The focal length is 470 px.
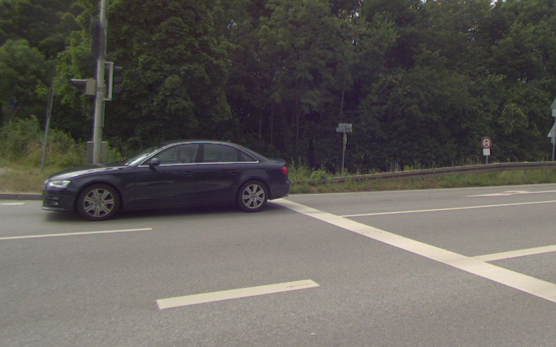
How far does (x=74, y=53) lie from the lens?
1840 centimetres

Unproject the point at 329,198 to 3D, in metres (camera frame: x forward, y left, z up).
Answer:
(11.14, -1.24, -0.59)

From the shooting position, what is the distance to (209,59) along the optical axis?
19311 mm

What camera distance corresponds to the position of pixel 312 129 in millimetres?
28910

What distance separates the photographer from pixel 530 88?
99.0ft

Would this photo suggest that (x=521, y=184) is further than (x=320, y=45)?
No

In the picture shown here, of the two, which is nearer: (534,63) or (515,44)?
(534,63)

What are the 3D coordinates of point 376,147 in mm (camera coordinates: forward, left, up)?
(28195, -6071, 1547)

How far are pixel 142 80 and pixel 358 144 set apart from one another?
538 inches

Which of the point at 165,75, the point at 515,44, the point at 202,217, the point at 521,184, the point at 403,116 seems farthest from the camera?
the point at 515,44

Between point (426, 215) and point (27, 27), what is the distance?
107 feet

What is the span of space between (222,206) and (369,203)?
323 centimetres

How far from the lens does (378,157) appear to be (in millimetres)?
28248

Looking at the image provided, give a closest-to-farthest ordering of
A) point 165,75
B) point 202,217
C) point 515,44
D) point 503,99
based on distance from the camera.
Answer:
point 202,217, point 165,75, point 503,99, point 515,44

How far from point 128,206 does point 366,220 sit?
4644 millimetres

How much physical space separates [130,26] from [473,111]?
875 inches

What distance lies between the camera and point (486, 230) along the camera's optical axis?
7422 millimetres

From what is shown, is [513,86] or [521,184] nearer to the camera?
[521,184]

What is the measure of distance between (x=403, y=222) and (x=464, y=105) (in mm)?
24157

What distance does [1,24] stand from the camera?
29931 mm

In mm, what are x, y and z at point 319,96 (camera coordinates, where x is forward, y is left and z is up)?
(26680, -2407, 4270)

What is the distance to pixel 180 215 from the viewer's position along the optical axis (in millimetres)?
8701

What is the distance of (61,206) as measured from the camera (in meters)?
9.56
